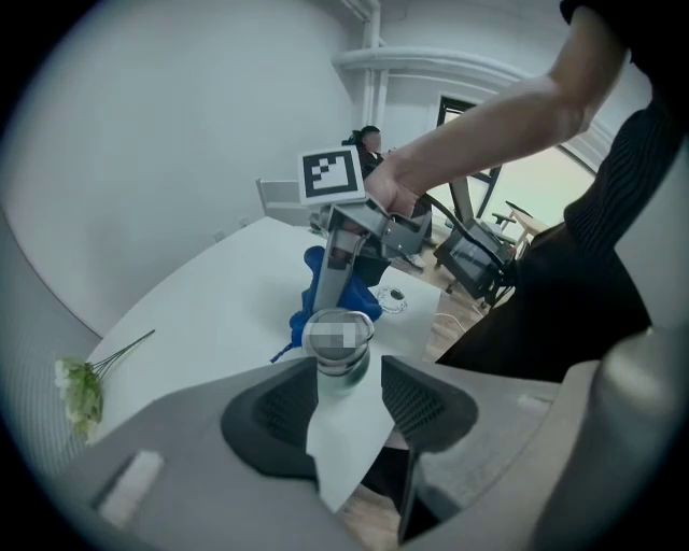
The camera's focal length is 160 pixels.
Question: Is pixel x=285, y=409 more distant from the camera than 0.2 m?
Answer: nope

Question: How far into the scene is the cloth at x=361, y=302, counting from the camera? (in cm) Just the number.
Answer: 18.8

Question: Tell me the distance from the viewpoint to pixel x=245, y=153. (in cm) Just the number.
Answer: 101.0

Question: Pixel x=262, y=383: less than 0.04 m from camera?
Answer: nope

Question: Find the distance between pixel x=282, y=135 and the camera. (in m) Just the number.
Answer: 1.176

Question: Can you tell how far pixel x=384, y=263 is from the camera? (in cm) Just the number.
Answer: 22.6

